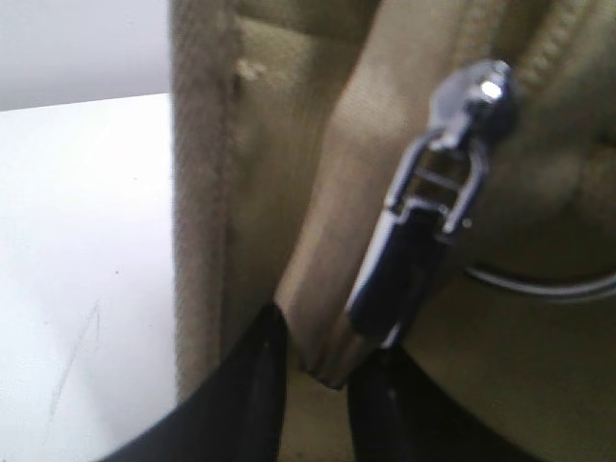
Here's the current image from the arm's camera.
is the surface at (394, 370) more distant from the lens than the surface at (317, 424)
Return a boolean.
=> False
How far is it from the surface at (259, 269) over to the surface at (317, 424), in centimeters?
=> 5.7
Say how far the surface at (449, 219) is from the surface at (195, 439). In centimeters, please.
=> 4.8
